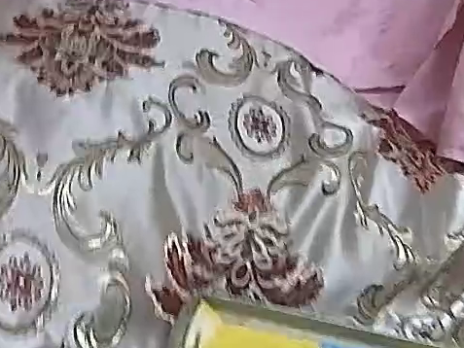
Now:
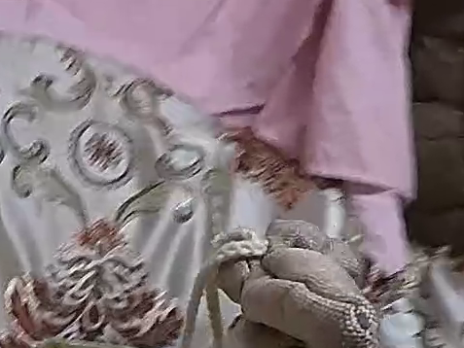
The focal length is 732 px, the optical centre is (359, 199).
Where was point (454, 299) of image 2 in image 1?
out of view
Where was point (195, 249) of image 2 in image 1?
[337, 221]
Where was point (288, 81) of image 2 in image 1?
[429, 67]
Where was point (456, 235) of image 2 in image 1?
out of view
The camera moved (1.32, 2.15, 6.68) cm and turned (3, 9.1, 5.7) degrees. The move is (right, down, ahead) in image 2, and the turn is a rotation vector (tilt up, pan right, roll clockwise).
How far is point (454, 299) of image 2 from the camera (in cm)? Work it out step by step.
Match in image 1: out of view, so can't triangulate
Estimated depth ≈ 72.5 cm
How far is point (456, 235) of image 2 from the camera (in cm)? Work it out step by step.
Match in image 1: out of view, so can't triangulate
Estimated depth ≈ 85.6 cm
